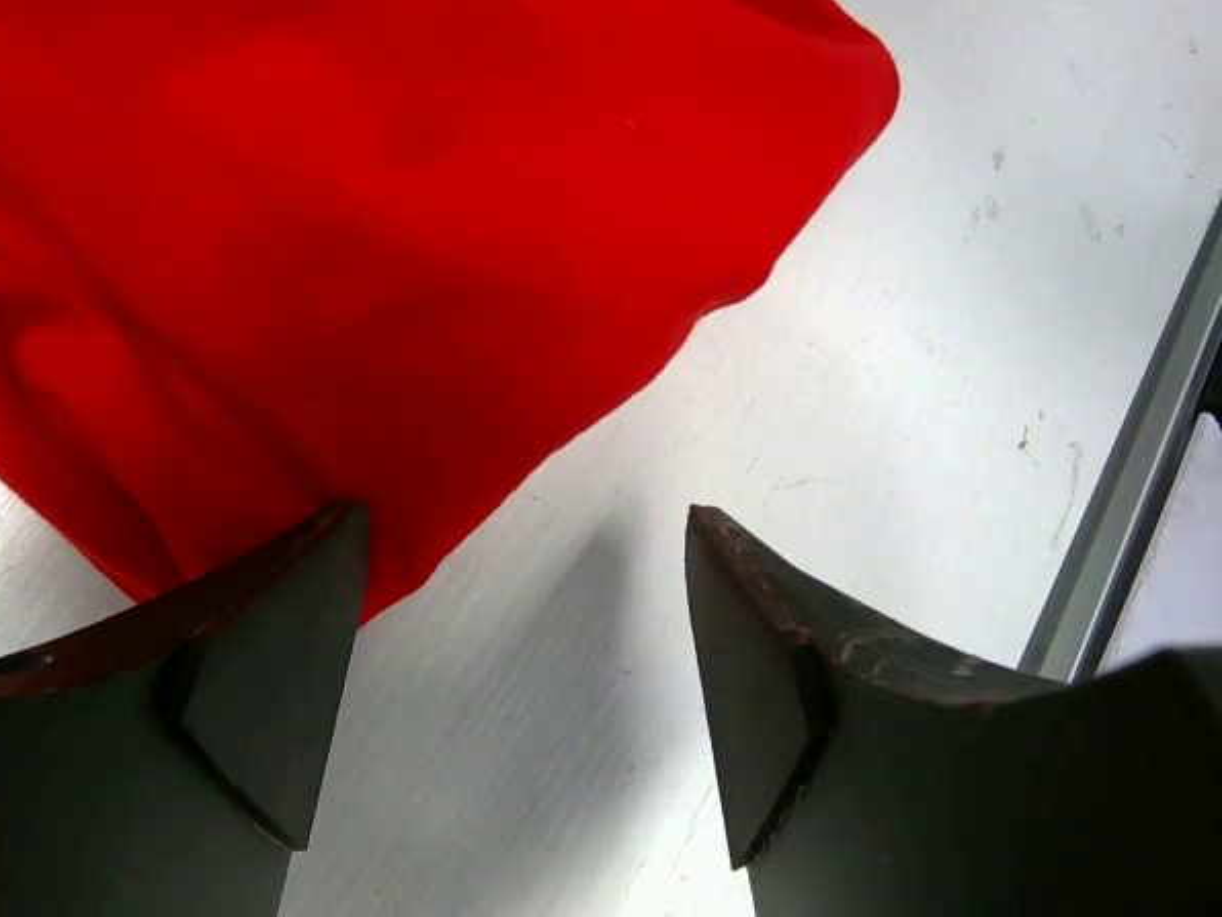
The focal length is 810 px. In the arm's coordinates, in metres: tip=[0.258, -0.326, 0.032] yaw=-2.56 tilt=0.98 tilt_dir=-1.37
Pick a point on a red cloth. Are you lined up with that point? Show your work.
Red cloth: pixel (382, 179)
Spot straight below the gripper: (496, 517)
Error right in the image ≈ -0.026 m
Error up in the image ≈ 0.061 m
Image right, in the arm's axes = (cos(yaw), sin(yaw)) = (cos(-2.56), sin(-2.56)) = (-0.836, -0.549)
Image up, in the arm's axes = (-sin(yaw), cos(yaw)) = (0.549, -0.836)
Move = error right × image right + error up × image up = -0.026 × (-0.836, -0.549) + 0.061 × (0.549, -0.836) = (0.055, -0.037) m
Goal = tip + move = (0.258, -0.326) + (0.055, -0.037) = (0.313, -0.363) m
Distance to move = √(0.055² + (-0.037)²) = 0.066 m
Lined up (within 0.02 m)? 0.066 ≥ 0.02, so no
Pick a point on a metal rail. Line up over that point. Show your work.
Metal rail: pixel (1141, 466)
Spot straight below the gripper: (496, 517)
Error right in the image ≈ 0.252 m
Error up in the image ≈ 0.006 m
Image right, in the arm's axes = (cos(yaw), sin(yaw)) = (cos(-2.56), sin(-2.56)) = (-0.836, -0.549)
Image up, in the arm's axes = (-sin(yaw), cos(yaw)) = (0.549, -0.836)
Move = error right × image right + error up × image up = 0.252 × (-0.836, -0.549) + 0.006 × (0.549, -0.836) = (-0.207, -0.143) m
Goal = tip + move = (0.258, -0.326) + (-0.207, -0.143) = (0.051, -0.469) m
Distance to move = √((-0.207)² + (-0.143)²) = 0.252 m
Already lined up (within 0.02 m)? 0.252 ≥ 0.02, so no
